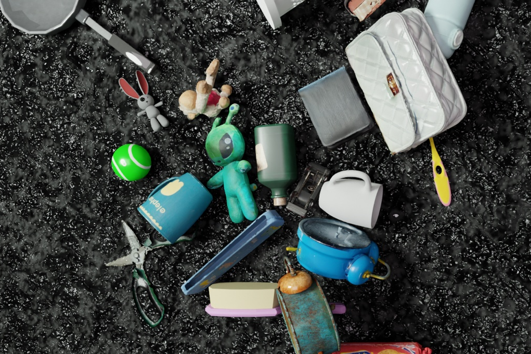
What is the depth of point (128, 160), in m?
0.80
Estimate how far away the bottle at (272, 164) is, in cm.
78.7
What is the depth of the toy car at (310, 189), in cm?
78.5
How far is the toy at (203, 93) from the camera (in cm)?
81.3
